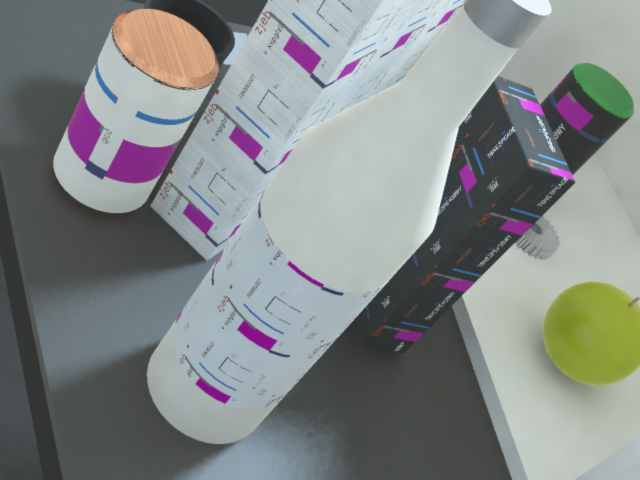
Of the can at pixel x=134, y=110 and the bottle at pixel x=329, y=232, the shallower in depth is the bottle.
For the point at x=493, y=39 versus the box at pixel x=473, y=213, the deeper object is the box at pixel x=473, y=213.
Relative to the camera, the point at x=535, y=275 sits at a depth of 77.1 centimeters.
From the viewpoint of this photo, the point at x=555, y=73 is 89.2 centimeters away.
The box at pixel x=473, y=213 and the can at pixel x=134, y=110 are 21.1 centimeters apart.
Measured from the camera, the point at x=443, y=67 is 36.8 centimeters away.
